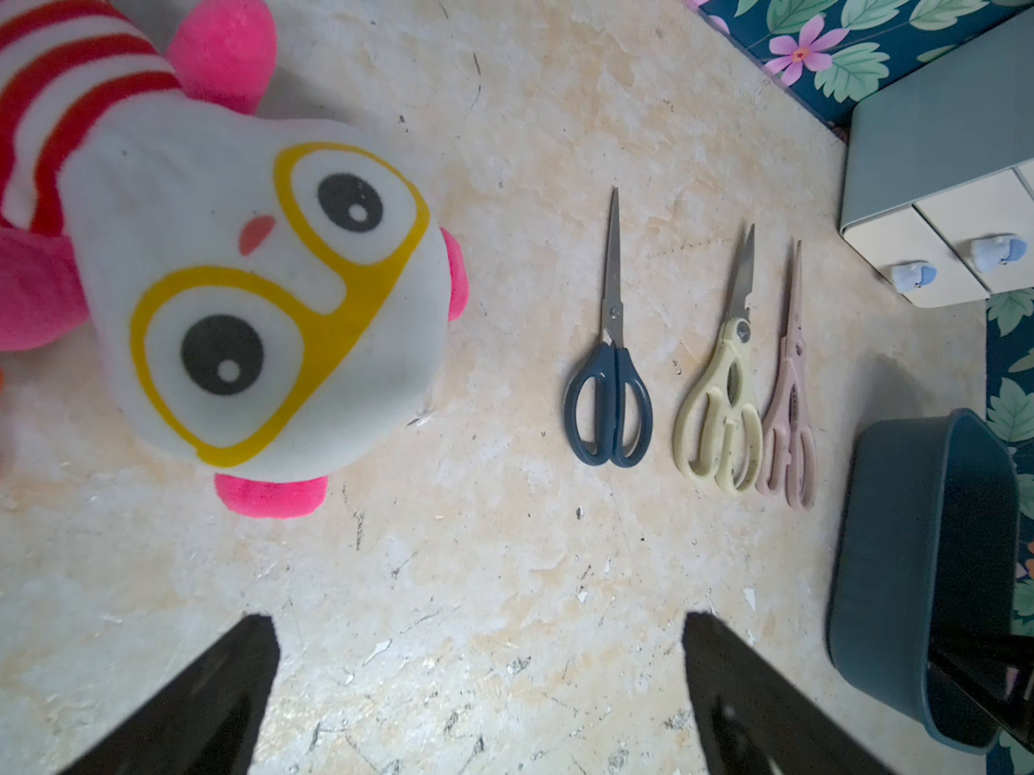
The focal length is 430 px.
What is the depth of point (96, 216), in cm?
11.3
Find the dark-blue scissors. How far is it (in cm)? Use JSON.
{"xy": [608, 367], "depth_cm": 26.6}
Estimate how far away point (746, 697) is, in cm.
7.5
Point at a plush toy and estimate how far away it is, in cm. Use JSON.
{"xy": [255, 256], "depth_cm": 11.7}
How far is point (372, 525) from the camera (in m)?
0.208
